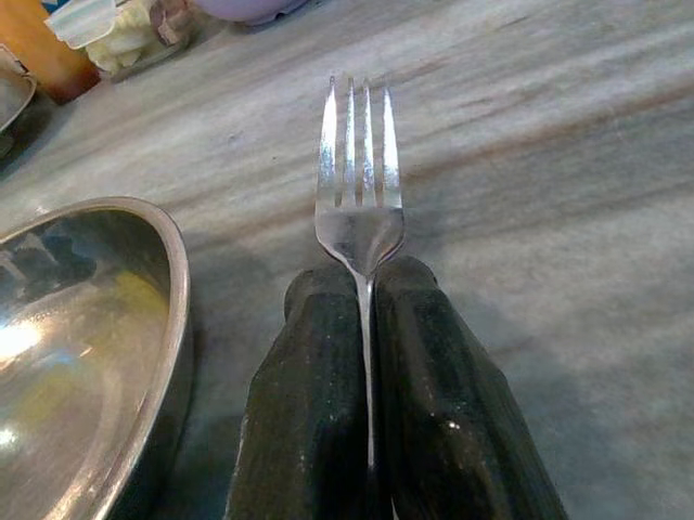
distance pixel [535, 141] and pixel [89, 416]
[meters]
0.157
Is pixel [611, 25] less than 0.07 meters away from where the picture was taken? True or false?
False.
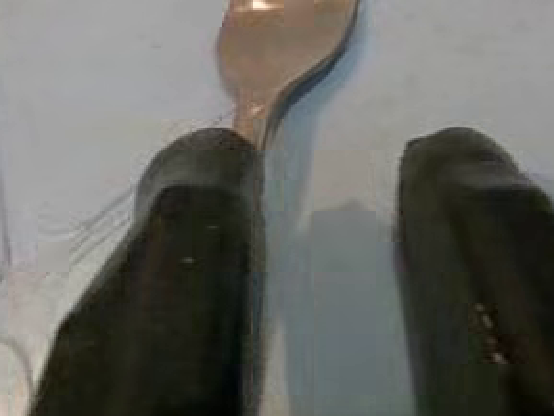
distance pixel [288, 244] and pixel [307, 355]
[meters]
0.017
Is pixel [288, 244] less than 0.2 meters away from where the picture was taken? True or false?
True.
